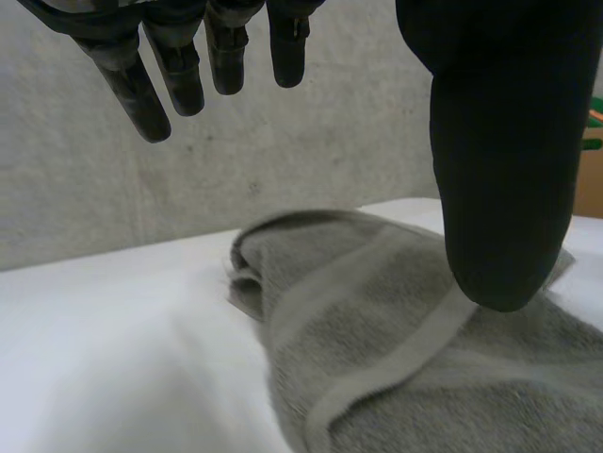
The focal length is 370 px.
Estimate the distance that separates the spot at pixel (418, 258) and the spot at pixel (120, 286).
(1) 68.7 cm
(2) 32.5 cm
2
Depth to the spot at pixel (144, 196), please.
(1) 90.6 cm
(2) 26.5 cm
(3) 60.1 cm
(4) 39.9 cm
3
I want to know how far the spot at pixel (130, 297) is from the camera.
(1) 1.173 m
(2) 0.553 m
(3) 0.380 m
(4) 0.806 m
3
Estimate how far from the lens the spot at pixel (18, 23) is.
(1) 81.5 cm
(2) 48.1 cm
2
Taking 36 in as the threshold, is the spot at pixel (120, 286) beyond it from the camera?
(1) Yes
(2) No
2
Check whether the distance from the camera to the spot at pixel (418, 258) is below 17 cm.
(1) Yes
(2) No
2
